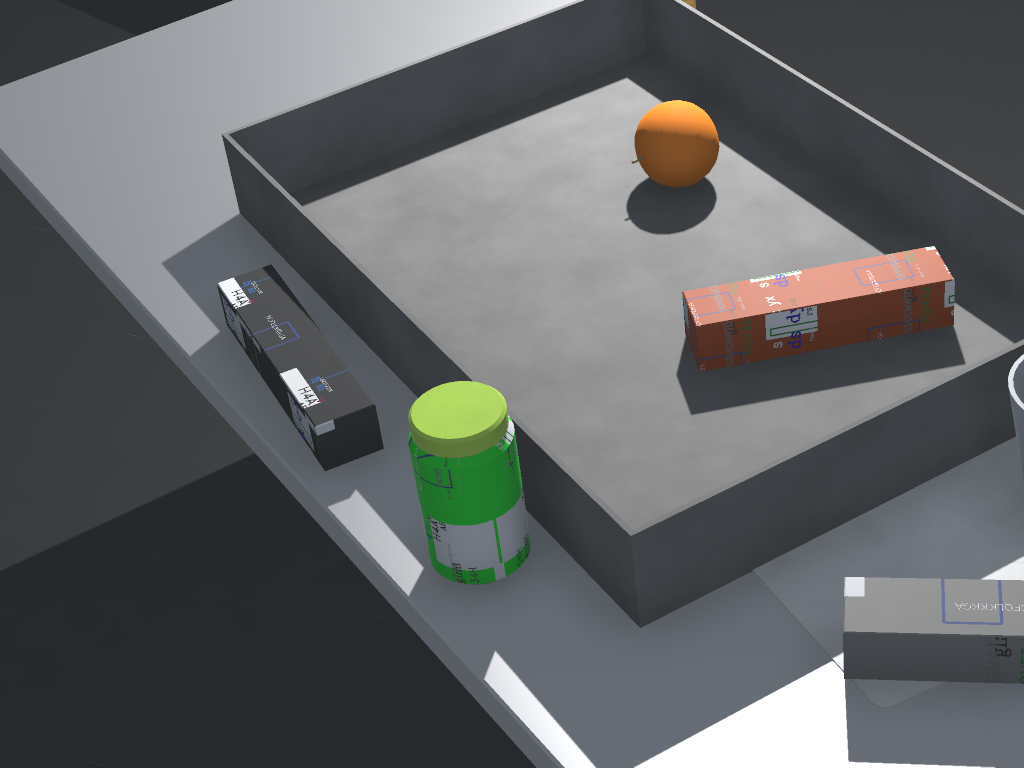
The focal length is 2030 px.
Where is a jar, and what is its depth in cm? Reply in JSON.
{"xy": [468, 482], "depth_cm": 122.0}
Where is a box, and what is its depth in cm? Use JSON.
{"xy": [301, 368], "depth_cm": 141.5}
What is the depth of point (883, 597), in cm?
117.3
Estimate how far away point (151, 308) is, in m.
1.567
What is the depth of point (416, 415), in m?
1.227
